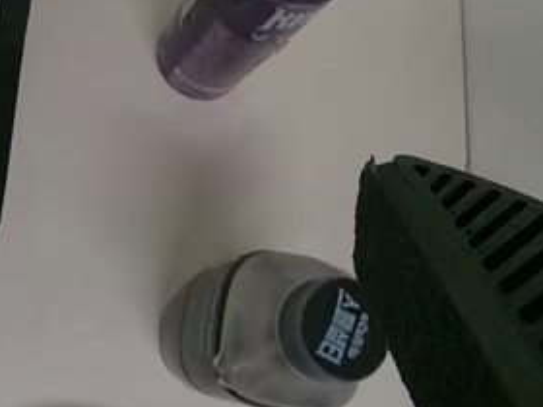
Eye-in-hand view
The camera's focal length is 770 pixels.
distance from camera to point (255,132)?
Maybe 48.2 cm.

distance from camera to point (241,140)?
Maybe 47.7 cm.

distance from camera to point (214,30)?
Maybe 38.3 cm.

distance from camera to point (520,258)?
Maybe 9.3 cm.

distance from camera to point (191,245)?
Maybe 45.3 cm.

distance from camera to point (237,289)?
Maybe 33.5 cm.

